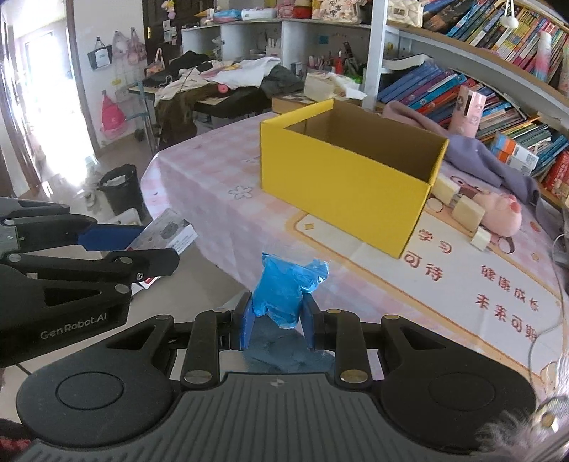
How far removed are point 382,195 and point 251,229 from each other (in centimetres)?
18.8

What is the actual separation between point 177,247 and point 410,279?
0.894 ft

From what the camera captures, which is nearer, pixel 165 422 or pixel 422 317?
pixel 165 422

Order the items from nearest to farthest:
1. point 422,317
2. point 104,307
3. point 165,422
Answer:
point 165,422
point 104,307
point 422,317

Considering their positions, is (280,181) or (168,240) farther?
(280,181)

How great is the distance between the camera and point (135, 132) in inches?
92.23

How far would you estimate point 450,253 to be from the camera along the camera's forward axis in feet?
1.087

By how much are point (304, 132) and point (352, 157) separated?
0.179m

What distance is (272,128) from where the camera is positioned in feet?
1.094

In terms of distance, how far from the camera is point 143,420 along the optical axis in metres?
0.039

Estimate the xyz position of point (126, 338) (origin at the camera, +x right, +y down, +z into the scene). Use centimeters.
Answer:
(-4.8, 3.2, 7.1)

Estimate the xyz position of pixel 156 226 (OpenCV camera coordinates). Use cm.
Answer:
(-8.5, -0.7, 17.5)

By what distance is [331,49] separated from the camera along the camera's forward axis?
91.6cm

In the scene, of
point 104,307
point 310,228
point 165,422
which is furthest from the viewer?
point 310,228

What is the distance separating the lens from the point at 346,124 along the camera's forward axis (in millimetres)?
471

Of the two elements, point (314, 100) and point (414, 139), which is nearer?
point (414, 139)

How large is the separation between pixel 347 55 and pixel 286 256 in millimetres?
900

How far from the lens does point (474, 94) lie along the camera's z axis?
463mm

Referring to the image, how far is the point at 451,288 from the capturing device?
28.8 centimetres

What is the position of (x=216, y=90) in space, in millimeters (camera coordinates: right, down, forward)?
(-208, -514, 813)

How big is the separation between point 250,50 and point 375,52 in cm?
82.5

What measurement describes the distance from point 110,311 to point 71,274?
0.024 m

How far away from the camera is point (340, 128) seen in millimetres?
484
